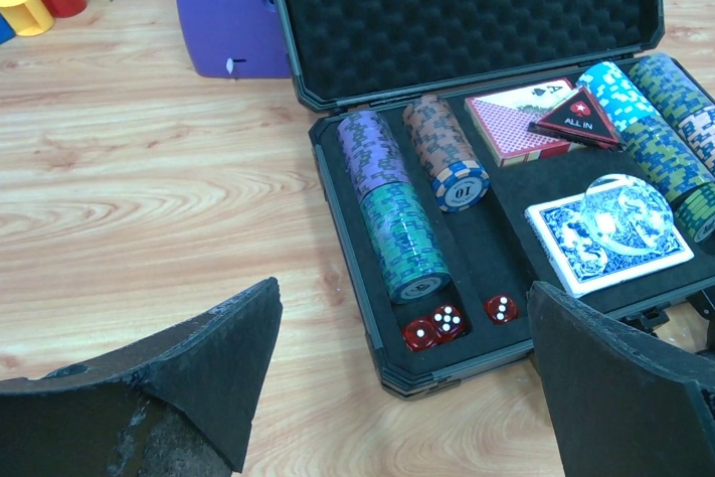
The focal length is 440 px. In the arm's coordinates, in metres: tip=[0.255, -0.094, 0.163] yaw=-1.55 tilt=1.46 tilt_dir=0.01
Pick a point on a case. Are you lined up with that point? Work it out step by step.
Case: at (383, 49)
Going straight down, the gripper lands at: (396, 374)
Gap right in the picture ≈ -0.016 m
Gap up in the picture ≈ 0.250 m
Picture right, in the arm's axes = (cos(yaw), sin(yaw)) = (cos(-1.55), sin(-1.55)) = (0.021, -1.000)
Picture up, in the arm's axes = (-sin(yaw), cos(yaw)) = (1.000, 0.021)
Move = gap right × picture right + gap up × picture up = -0.016 × (0.021, -1.000) + 0.250 × (1.000, 0.021) = (0.250, 0.021) m
New position = tip + move = (0.255, -0.094) + (0.250, 0.021) = (0.505, -0.073) m
Length of the move = √(0.250² + 0.021²) = 0.251 m
Lined up (within 0.02 m)? 0.251 ≥ 0.02, so no
